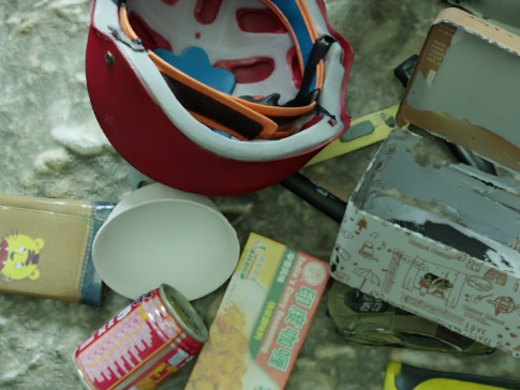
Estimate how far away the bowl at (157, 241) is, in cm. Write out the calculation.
Edges: (92, 243), (239, 243)
True size ≈ 12.2 cm
Apparent size = 239 − 92 = 147 px
Focal length ≈ 980 px
Depth = focal length × true size / apparent size = 980 × 12.2 / 147 = 81.3 cm
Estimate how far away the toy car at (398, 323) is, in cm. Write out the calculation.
Edges: (330, 284), (492, 353)
True size ≈ 14.9 cm
Apparent size = √((492 − 330)² + (353 − 284)²) = 176 px
Depth = focal length × true size / apparent size = 980 × 14.9 / 176 = 83.0 cm
